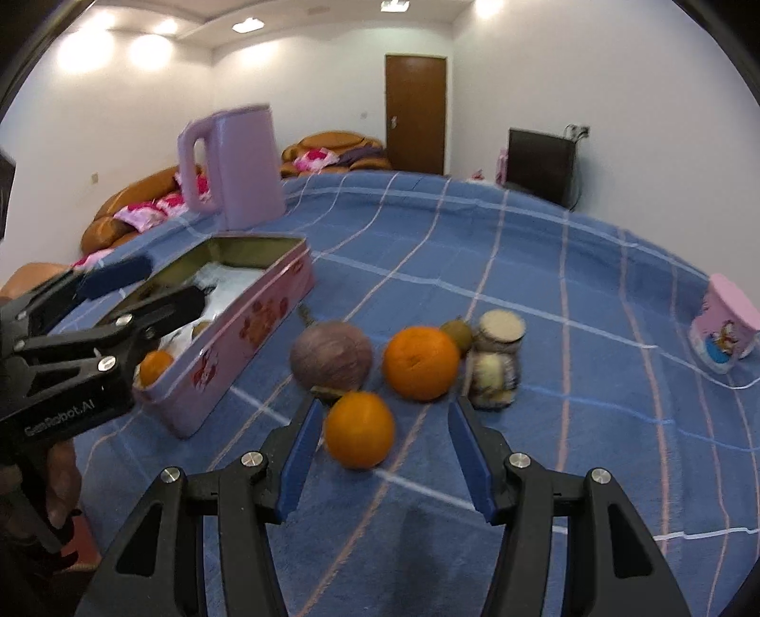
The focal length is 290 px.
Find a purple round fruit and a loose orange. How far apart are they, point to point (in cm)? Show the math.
Purple round fruit: at (332, 354), depth: about 15.2 cm
Loose orange: at (359, 429), depth: about 13.1 cm
Offset across the image: about 3.7 cm
Depth offset = 15.2 - 13.1 = 2.1 cm
Distance = sqrt(offset across the image^2 + depth offset^2) = sqrt(3.7^2 + 2.1^2) = 4.3 cm
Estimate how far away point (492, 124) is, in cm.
219.3
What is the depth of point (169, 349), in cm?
21.0
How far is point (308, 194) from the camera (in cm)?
48.7
